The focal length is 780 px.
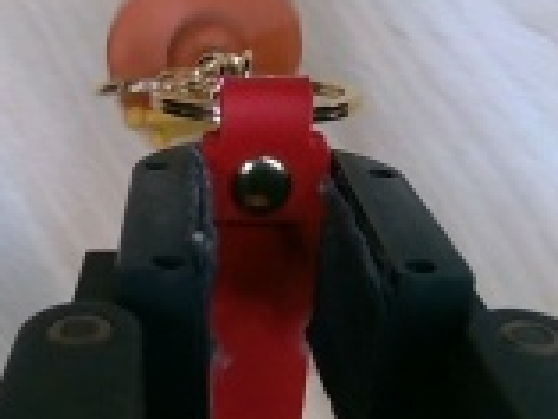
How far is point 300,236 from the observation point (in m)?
0.10

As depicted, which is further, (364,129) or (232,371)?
(364,129)

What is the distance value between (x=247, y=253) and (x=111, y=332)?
28 mm

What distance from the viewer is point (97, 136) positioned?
22.5 cm

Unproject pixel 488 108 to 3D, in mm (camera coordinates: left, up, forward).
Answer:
(-63, 31, 244)

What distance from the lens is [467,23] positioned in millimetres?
235

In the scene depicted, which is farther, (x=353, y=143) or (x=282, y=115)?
(x=353, y=143)

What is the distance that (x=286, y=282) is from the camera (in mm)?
99

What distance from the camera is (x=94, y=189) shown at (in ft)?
0.75

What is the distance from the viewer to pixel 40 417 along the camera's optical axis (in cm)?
6.0

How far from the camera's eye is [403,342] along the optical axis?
3.07 inches

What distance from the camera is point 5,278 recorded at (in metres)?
0.23

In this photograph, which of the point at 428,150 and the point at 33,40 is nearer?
the point at 33,40

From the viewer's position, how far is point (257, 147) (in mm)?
93

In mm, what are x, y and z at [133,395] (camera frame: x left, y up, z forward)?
(12, -15, 63)

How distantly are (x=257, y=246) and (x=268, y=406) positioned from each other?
0.03 meters

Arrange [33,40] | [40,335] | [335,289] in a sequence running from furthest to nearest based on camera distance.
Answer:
1. [33,40]
2. [335,289]
3. [40,335]

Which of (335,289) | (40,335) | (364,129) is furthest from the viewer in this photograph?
(364,129)

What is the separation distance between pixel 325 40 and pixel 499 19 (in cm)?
5.3

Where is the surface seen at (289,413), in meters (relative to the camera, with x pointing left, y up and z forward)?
(-0.001, -0.028, 0.108)

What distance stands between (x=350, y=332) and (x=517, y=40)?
0.18 meters

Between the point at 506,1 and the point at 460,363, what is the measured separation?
0.18m

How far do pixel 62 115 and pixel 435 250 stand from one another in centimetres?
16.5
